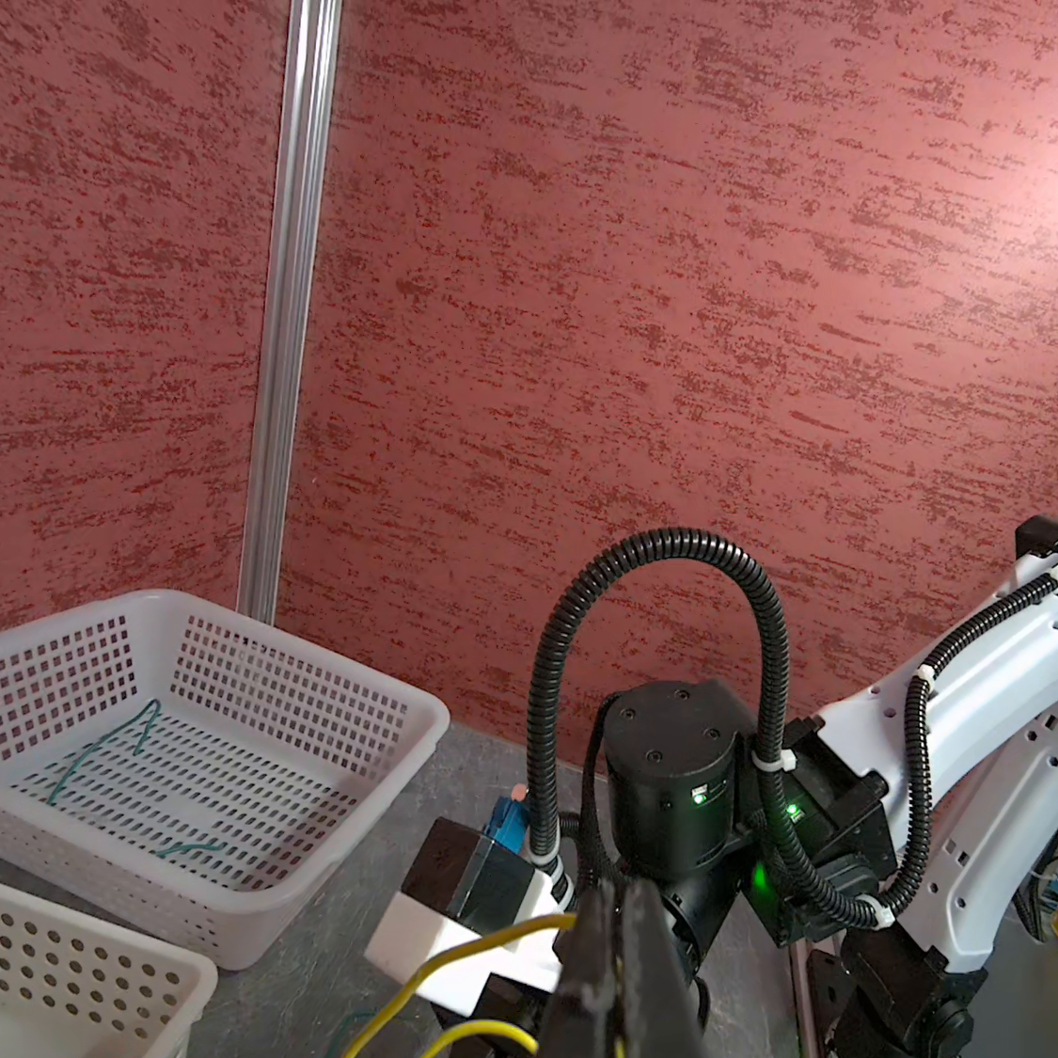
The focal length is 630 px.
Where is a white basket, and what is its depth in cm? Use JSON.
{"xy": [282, 750], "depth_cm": 63.2}
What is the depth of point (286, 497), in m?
0.816
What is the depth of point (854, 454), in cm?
69.4
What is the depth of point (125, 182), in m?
0.523
